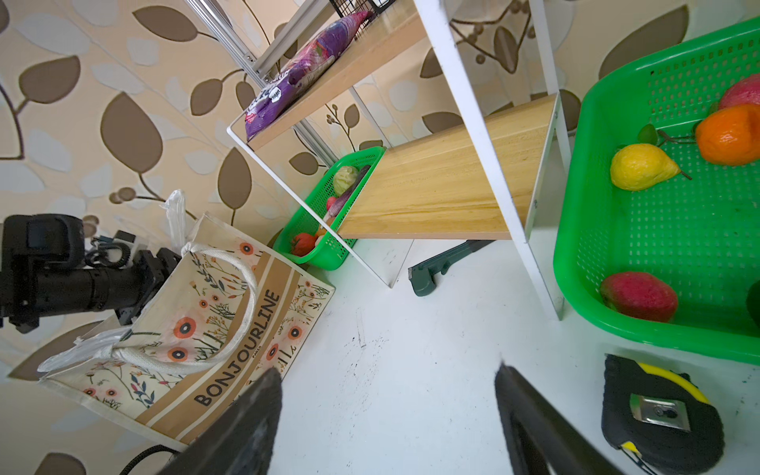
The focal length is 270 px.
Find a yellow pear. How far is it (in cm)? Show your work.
Position in the image: (642, 167)
Edge pixels: (633, 144), (651, 186)
Size in pixels = √((651 − 633)² + (186 − 144)²) = 46 px
Physical size ≈ 5.4 cm
Distance from the camera = focal length × physical size ÷ size in pixels = 270 × 5.4 ÷ 46 = 31.7 cm
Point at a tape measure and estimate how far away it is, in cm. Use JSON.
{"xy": [661, 421], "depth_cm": 20.6}
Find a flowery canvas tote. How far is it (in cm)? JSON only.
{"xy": [164, 403], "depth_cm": 43.6}
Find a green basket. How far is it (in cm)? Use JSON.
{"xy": [679, 230], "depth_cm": 29.9}
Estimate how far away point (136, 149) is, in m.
0.577
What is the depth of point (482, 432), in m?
0.297
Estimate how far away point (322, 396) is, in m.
0.458
